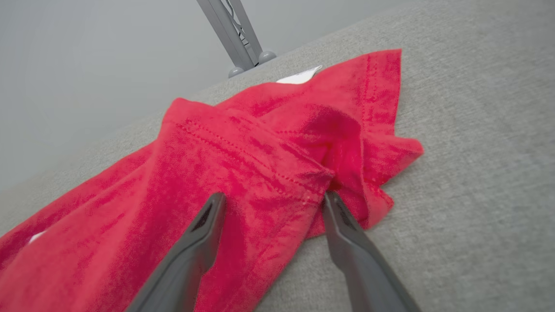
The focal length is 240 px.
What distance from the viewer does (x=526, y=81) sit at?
0.383 ft

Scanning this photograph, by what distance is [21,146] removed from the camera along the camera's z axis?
0.615 metres

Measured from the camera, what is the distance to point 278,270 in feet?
0.307

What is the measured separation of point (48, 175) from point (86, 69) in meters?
0.334

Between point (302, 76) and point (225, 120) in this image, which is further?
point (302, 76)

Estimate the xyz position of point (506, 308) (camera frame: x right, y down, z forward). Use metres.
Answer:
(0.068, 0.046, 0.070)

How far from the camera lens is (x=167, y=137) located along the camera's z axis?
124 millimetres

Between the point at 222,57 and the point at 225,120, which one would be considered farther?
the point at 222,57

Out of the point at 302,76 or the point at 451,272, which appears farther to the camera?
the point at 302,76

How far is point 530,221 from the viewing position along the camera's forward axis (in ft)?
0.266

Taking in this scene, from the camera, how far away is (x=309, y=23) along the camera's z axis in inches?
18.17

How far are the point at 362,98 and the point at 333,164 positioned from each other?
0.137ft

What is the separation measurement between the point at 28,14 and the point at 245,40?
1.263ft

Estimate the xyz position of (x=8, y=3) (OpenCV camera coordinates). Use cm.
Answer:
(-46.2, -26.3, 36.9)

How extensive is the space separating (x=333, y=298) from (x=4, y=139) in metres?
0.911

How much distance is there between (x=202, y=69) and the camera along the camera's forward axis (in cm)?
50.5

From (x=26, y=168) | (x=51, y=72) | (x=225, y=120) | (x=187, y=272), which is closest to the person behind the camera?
(x=187, y=272)

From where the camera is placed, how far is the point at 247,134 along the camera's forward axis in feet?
0.371

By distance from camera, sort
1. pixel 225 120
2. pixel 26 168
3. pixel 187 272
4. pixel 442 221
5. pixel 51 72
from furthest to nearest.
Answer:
pixel 26 168 → pixel 51 72 → pixel 225 120 → pixel 442 221 → pixel 187 272

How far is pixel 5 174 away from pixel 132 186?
0.926 m

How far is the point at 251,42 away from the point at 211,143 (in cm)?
42.2

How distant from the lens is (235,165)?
0.111 meters

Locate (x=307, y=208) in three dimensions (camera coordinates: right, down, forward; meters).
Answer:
(0.012, 0.021, 0.098)
